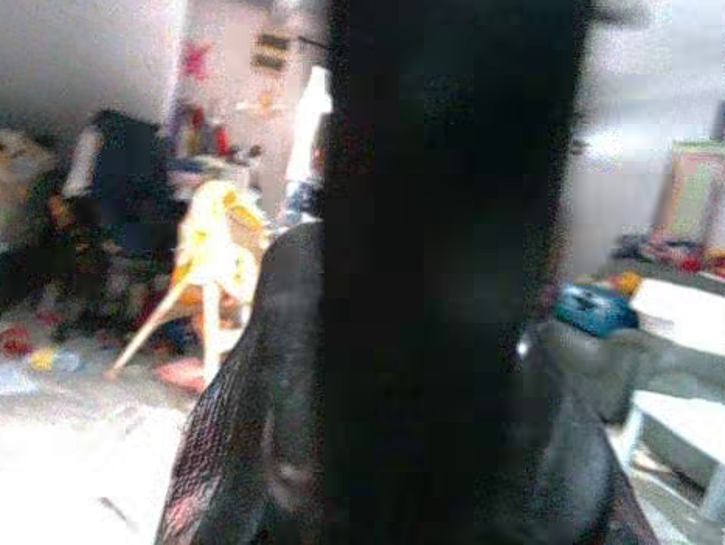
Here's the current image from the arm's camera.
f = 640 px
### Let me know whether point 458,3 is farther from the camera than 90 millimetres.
no

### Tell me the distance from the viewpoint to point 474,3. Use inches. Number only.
2.0

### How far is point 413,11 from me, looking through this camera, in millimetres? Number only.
52

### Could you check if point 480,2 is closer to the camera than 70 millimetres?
yes

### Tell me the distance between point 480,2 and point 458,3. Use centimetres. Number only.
0.2

